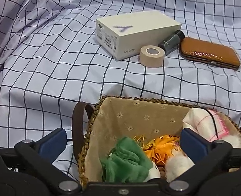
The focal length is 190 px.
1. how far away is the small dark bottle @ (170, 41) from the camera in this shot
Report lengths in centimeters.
It's roughly 39 centimeters from the lens.
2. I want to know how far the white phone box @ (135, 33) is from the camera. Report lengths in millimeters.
Depth: 343 millimeters.
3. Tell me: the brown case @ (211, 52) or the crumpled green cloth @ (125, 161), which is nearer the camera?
Going with the crumpled green cloth.
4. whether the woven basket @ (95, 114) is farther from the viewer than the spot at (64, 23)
no
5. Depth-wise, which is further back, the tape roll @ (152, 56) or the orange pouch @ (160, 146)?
The tape roll, I'd say.
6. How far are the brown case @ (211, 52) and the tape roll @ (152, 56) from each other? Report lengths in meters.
Around 0.16 meters, point to point.
